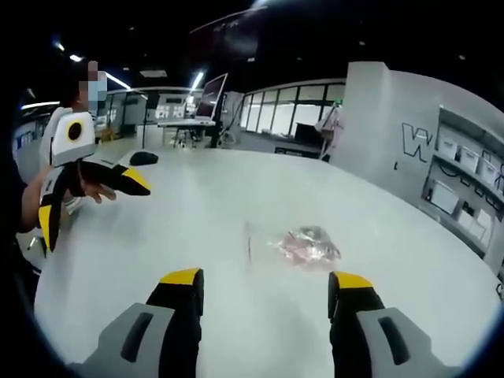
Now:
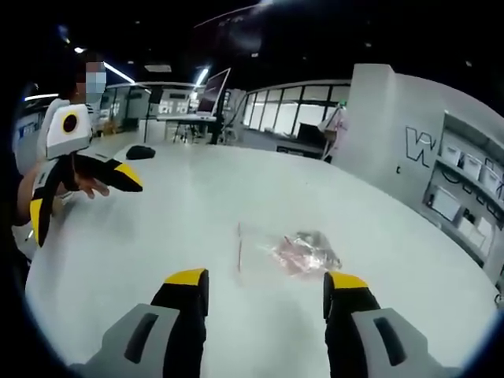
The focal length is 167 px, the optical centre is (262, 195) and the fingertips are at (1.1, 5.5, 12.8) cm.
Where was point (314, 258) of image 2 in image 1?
[316, 250]
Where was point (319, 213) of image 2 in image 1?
[319, 212]
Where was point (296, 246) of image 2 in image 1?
[299, 240]
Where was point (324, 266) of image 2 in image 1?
[326, 257]
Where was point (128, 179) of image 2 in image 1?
[136, 184]
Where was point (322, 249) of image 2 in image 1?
[323, 242]
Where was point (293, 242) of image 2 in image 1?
[296, 236]
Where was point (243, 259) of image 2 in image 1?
[252, 253]
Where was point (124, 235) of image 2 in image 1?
[131, 239]
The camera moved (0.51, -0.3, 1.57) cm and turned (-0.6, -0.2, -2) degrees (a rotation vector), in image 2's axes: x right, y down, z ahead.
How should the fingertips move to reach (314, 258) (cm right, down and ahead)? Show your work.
Match in image 1: (316, 250)
Lens distortion: small
Without the rotation = (316, 250) rotated by (0.6, 0.2, 2) degrees = (315, 250)
Disparity in y = 250 − 258 = -8 px, too small to triangulate
Depth ≈ 18.0 cm
Right of the camera ≈ 6.2 cm
Down from the camera ≈ 7.4 cm
From the fingertips = (right, down, depth) − fingertips = (6.2, 7.4, 18.0) − (1.1, 5.5, 12.8) = (5.1, 1.9, 5.2) cm
Would the fingertips close on that exact spot? no
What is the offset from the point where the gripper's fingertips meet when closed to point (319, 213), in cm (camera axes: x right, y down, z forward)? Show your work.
Match in image 1: (319, 212)
Lens distortion: small
Without the rotation = (319, 212) rotated by (0.6, 0.2, 2) degrees = (319, 212)
Disparity in y = 212 − 213 = -1 px, too small to triangulate
Depth ≈ 33.0 cm
Right of the camera ≈ 11.8 cm
Down from the camera ≈ 3.7 cm
From the fingertips = (right, down, depth) − fingertips = (11.8, 3.7, 33.0) − (1.1, 5.5, 12.8) = (10.7, -1.8, 20.2) cm
Would the fingertips close on that exact spot? no
